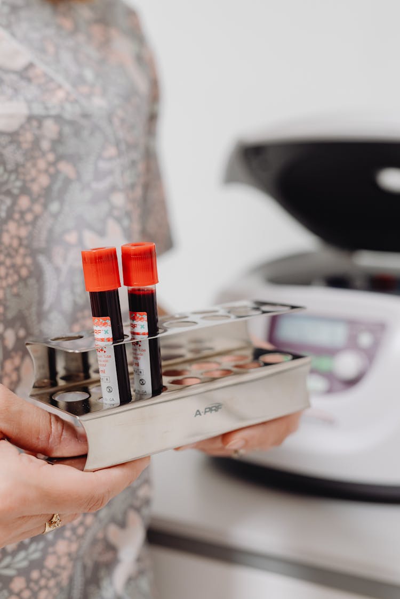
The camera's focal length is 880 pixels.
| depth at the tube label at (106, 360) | 17 inches |
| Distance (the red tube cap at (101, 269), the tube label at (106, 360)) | 2 inches |
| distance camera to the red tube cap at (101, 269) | 16 inches |
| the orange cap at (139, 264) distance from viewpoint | 16 inches |
